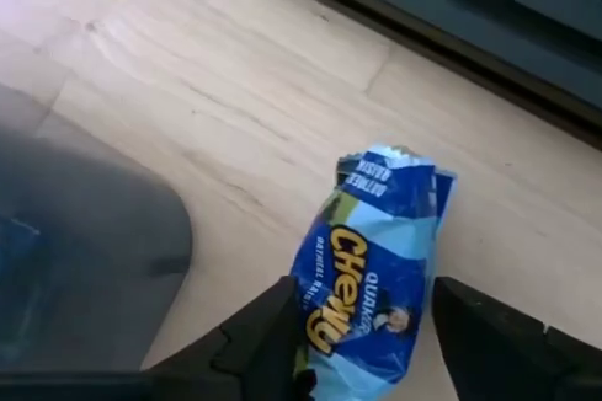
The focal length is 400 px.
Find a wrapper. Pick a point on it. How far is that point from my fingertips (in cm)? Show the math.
Where the fingertips would meet: pixel (367, 291), depth ≈ 10.9 cm
Wrapper: pixel (365, 260), depth ≈ 9.0 cm
Ahead = object depth − fingertip depth = 9.0 − 10.9 = -1.9 cm
Right of the fingertips ≈ -0.2 cm
Down from the fingertips ≈ -1.0 cm
Distance = √(ahead² + right² + down²) = √((-1.9)² + (-0.2)² + (-1.0)²) = 2.2 cm
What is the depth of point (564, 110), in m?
0.097
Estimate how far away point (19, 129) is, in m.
0.145
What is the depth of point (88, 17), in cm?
14.0
